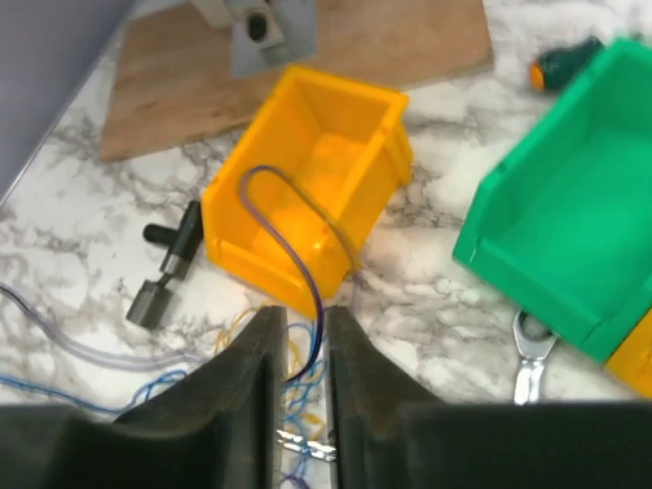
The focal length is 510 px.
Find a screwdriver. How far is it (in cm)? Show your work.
Position in the image: (556, 66)
Edge pixels: (534, 88), (588, 36)
Size in the image = √((588 - 534)² + (88 - 36)²) = 75 px
True size ≈ 5.7 cm
Depth = focal length · true size / size in the image = 510 · 5.7 / 75 = 38.8 cm
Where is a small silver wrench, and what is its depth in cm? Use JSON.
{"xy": [533, 348], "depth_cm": 34.4}
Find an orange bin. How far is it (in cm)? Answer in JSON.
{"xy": [331, 131], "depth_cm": 48.2}
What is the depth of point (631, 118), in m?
0.375
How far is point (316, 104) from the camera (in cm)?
45.0
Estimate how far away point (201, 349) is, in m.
0.447
